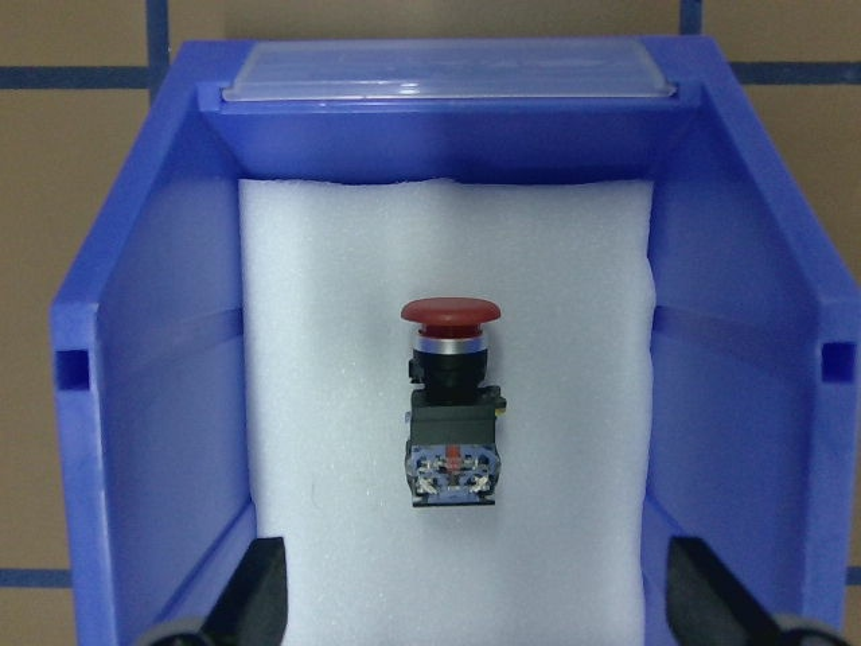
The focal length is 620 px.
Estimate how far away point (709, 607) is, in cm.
12.3
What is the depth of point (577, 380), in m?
0.27
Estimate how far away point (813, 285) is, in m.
0.16
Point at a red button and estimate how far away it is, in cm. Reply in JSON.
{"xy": [450, 316], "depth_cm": 22.8}
